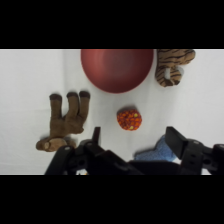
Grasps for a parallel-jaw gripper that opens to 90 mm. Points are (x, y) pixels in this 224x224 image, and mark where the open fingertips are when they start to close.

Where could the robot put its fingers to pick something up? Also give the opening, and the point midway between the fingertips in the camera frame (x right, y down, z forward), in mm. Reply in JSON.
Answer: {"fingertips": [[115, 123], [142, 113]], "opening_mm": 90, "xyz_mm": [53, 16, 386]}

